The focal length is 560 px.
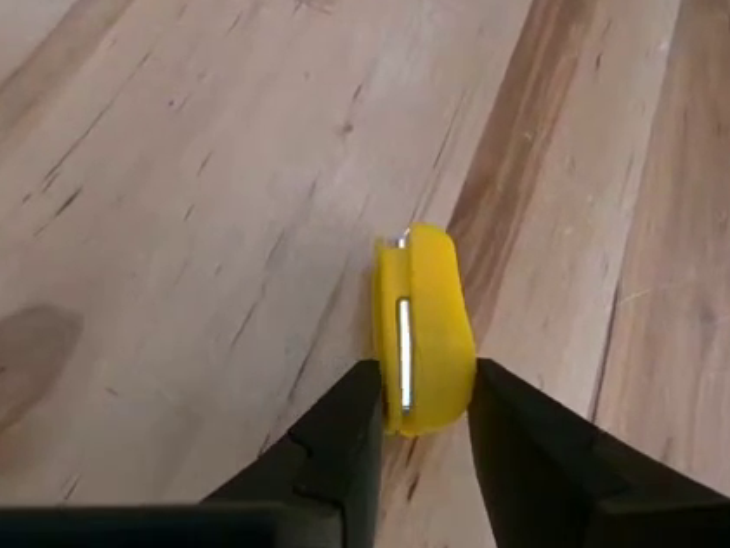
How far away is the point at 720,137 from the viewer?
159 millimetres

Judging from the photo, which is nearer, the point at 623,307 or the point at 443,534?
the point at 443,534

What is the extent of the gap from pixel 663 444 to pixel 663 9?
13.2 cm

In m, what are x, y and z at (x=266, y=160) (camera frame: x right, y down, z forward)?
(-0.022, -0.025, 0.126)

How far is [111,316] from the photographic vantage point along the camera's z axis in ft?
0.354

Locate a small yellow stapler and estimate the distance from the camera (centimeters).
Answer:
(417, 352), 9.9 centimeters

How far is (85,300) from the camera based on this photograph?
0.108 meters

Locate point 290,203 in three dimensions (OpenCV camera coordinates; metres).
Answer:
(-0.016, -0.015, 0.124)

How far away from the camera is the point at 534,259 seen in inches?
5.21

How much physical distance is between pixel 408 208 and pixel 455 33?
0.182ft

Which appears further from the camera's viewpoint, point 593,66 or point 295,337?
point 593,66

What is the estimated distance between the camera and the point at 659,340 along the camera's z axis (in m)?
0.132

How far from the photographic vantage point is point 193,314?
111mm

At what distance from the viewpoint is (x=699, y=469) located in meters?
0.123

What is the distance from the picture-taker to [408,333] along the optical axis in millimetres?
101

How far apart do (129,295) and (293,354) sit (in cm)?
3.4

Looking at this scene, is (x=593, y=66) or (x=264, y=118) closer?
(x=264, y=118)

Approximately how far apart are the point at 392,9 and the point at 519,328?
3.52 inches
